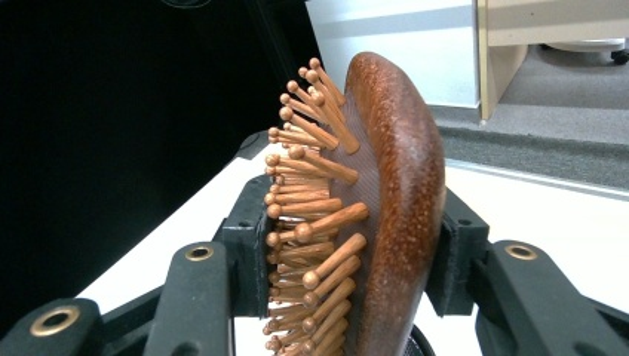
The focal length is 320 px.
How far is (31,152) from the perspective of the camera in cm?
99.3

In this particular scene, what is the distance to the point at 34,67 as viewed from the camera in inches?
37.36

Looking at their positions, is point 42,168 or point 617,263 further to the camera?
point 42,168

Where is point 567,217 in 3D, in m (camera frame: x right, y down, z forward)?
(0.240, 0.036, 0.301)

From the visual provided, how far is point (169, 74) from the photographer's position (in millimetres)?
1260

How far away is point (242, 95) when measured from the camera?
1.53 m

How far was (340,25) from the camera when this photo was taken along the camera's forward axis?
56.28 inches

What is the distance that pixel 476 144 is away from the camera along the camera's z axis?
4.216 ft

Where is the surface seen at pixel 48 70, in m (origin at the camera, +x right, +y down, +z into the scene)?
(-0.808, -0.330, 0.975)

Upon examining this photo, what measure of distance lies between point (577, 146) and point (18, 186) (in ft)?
6.05

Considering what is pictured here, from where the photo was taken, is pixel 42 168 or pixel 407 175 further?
pixel 42 168

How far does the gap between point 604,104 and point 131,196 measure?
6.065ft

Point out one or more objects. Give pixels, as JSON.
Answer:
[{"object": "hairbrush", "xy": [371, 215]}]

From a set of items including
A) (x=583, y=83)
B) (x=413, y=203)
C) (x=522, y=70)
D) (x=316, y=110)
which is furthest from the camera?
(x=522, y=70)

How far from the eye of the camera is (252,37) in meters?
1.35

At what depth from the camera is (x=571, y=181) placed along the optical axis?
102.2cm

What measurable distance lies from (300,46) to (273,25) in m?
0.14

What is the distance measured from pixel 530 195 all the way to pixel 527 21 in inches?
39.96
